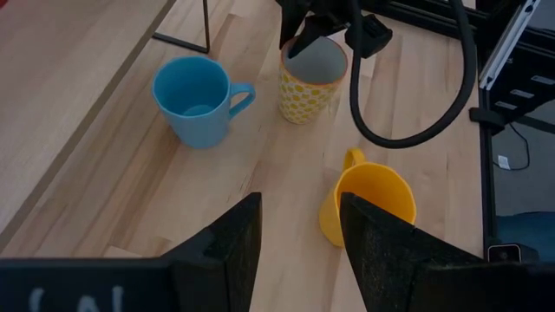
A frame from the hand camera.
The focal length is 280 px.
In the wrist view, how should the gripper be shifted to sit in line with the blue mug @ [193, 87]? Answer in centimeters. 12.5 centimetres left / 1.7 centimetres up
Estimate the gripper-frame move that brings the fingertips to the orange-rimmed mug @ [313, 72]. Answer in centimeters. 3.3 centimetres right / 3.7 centimetres up / 28.7 centimetres forward
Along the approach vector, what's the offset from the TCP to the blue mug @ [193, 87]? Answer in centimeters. 28.4 centimetres
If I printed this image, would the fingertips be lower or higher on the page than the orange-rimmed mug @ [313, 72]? lower
